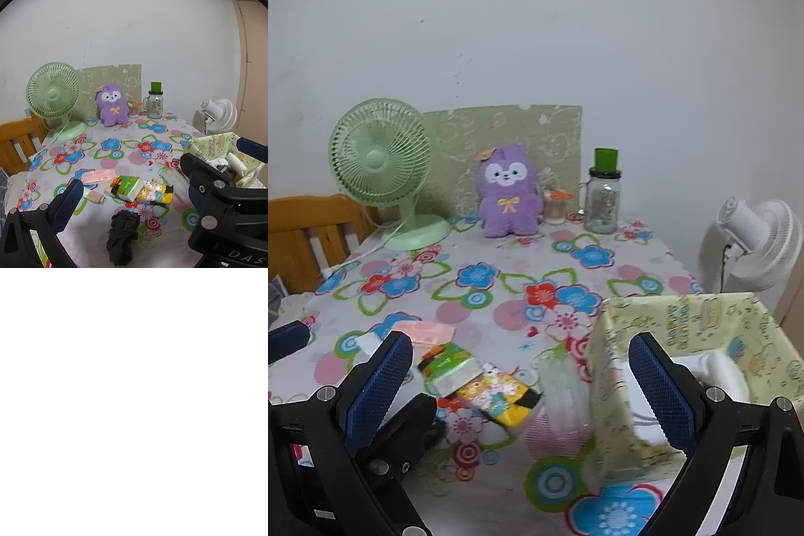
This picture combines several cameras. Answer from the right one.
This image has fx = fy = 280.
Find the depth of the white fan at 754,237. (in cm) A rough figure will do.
56 cm
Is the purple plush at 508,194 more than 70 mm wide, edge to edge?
yes
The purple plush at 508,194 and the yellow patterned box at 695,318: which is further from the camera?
the purple plush
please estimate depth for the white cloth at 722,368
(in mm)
191 mm
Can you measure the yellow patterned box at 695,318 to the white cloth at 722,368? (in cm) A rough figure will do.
7 cm
